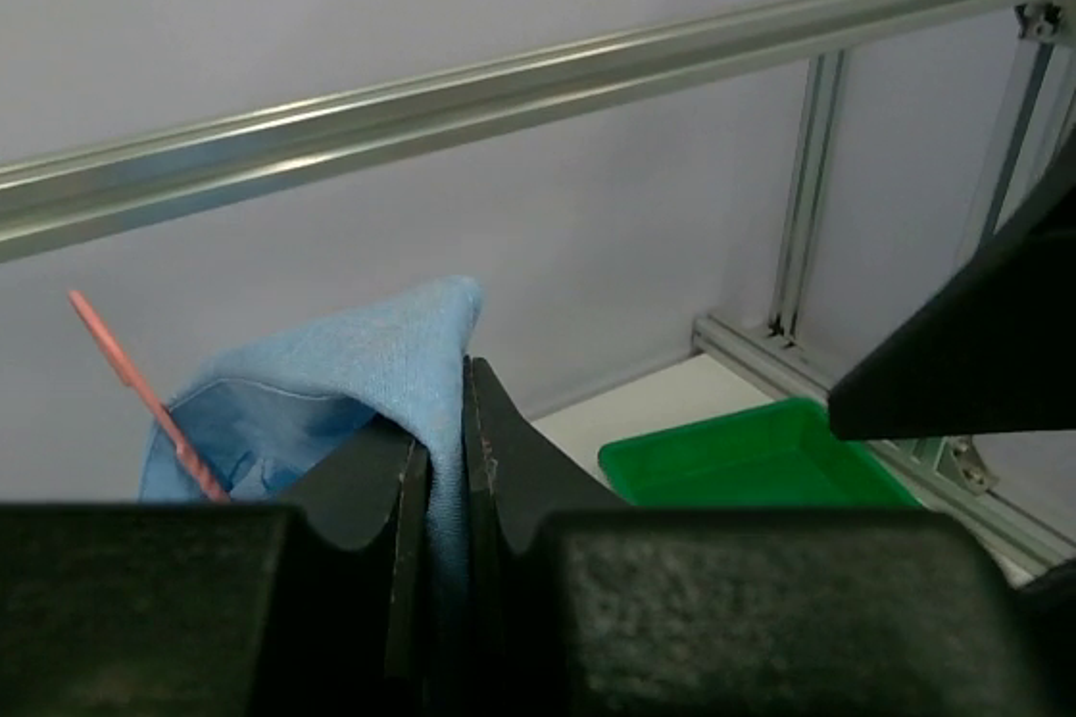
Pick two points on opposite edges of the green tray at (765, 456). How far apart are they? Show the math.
Real span ~ 25.5 cm
Edge pixels: (600, 452), (867, 452)
Span in the image = 867 - 600 = 267 px
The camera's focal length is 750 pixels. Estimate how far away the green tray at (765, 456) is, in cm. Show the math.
Depth = focal length * real span / span in the image = 750 * 25.5 / 267 = 71.6 cm
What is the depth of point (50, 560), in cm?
3.2
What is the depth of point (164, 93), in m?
0.565
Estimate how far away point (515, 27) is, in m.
0.672
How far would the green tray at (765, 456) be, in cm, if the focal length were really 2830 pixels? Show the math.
Depth = focal length * real span / span in the image = 2830 * 25.5 / 267 = 270.3 cm
